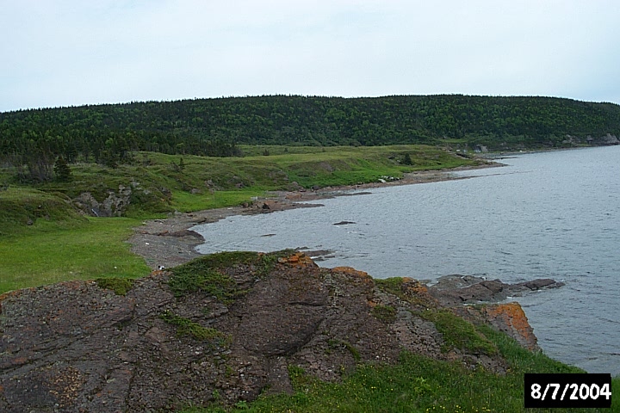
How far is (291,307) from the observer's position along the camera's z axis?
16.4m

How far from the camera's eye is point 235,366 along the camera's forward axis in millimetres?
13984

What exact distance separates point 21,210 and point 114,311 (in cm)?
3708

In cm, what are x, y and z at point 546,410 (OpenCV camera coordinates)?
(543, 470, 1252)

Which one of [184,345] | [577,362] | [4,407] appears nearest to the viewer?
[4,407]

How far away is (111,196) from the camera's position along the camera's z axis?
6706 cm

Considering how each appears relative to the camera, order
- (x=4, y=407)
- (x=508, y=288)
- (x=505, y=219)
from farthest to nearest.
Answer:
1. (x=505, y=219)
2. (x=508, y=288)
3. (x=4, y=407)

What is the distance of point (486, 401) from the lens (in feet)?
41.8

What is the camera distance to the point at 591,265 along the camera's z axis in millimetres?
34719

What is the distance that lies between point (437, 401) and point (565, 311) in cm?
1625

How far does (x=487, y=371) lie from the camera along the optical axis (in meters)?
14.8

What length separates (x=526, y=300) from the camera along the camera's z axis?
92.5 feet

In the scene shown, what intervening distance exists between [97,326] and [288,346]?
518cm

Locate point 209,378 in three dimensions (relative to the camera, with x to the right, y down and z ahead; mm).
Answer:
(-2491, 4266, 13547)

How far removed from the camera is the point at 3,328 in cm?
1423

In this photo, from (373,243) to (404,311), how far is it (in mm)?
29569

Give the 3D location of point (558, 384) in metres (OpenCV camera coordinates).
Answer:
(6.35, 4.54, 13.94)

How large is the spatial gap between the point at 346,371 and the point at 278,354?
191cm

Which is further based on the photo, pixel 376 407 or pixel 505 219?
pixel 505 219

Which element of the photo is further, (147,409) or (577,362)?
(577,362)

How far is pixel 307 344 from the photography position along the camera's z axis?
1525 cm

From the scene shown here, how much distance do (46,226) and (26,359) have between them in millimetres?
36952

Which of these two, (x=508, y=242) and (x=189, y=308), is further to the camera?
(x=508, y=242)
